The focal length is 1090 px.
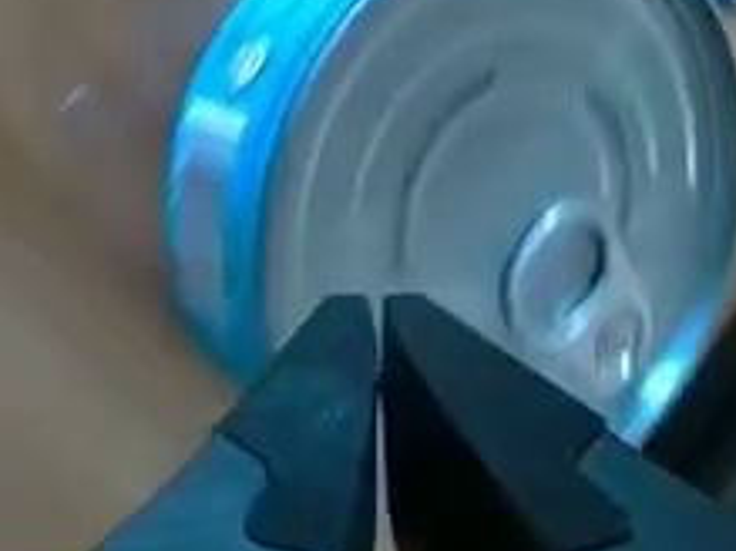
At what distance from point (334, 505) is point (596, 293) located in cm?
10.3

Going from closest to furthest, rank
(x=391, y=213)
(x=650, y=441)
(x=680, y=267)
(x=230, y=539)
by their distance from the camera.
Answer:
(x=230, y=539), (x=391, y=213), (x=680, y=267), (x=650, y=441)

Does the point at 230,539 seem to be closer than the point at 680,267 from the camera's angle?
Yes

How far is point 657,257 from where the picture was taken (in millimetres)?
169

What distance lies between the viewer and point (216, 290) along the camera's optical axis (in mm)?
140

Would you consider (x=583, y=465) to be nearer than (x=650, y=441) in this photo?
Yes

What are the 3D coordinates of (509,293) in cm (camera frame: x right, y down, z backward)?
(1.9, 0.2, -15.3)

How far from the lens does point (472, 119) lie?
14.1cm

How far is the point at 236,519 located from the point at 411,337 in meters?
0.03

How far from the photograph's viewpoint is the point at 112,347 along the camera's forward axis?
157 mm

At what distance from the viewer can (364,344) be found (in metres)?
0.09

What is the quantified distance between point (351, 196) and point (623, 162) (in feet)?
0.16

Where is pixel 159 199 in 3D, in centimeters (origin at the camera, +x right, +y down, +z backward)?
(-3.0, -1.1, -15.4)

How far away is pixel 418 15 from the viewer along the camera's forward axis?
0.13 metres

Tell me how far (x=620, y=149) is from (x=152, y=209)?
0.07 meters

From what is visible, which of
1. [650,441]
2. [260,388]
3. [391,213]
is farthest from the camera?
[650,441]

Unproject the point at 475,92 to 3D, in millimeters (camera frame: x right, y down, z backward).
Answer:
(14, -24, -140)

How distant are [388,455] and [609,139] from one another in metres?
0.08

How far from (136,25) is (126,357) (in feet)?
0.16

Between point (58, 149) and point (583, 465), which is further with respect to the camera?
point (58, 149)

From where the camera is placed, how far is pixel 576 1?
0.15 meters

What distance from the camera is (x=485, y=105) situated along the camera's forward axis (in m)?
0.14

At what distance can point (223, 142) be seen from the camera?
5.31 inches
